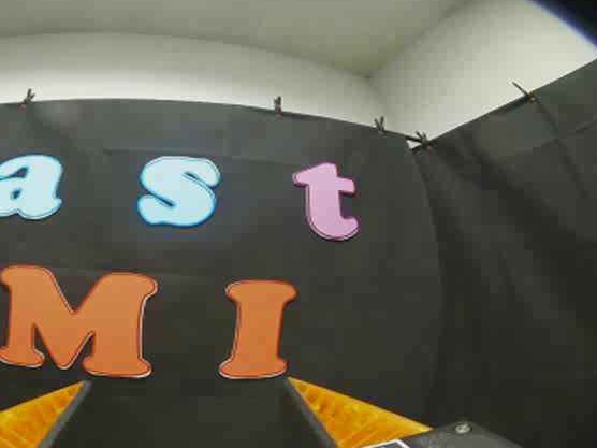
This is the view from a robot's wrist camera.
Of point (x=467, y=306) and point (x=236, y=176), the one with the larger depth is point (x=467, y=306).
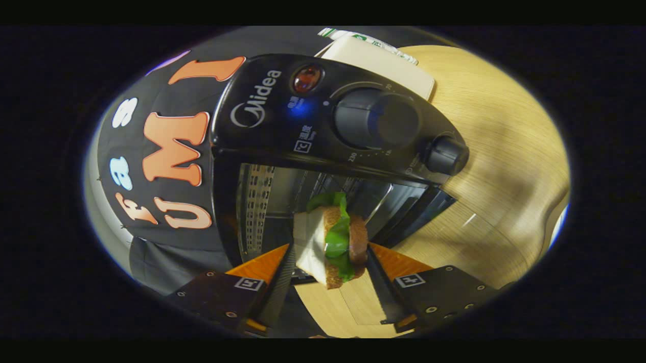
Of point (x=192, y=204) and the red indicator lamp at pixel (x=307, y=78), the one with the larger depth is point (x=192, y=204).
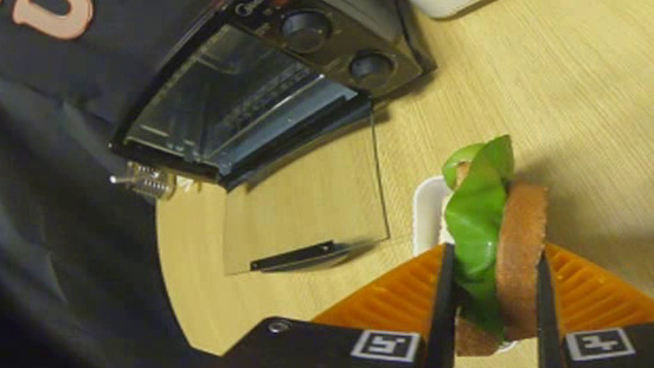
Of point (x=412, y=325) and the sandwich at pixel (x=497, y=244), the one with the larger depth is the sandwich at pixel (x=497, y=244).
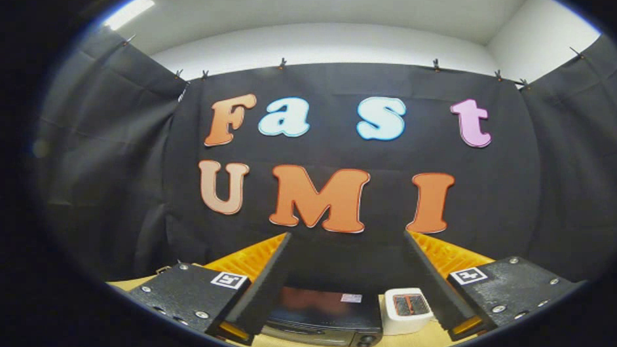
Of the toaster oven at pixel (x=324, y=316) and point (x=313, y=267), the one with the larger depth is point (x=313, y=267).
